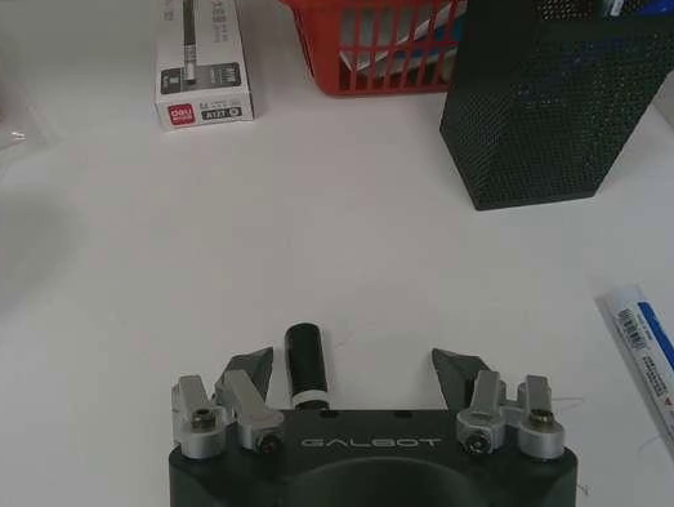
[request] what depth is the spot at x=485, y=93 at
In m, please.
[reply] 0.248
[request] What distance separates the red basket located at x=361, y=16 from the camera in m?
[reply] 0.288
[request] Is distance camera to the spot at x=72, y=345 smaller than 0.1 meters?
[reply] no
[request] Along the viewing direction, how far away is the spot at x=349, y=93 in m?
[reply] 0.317
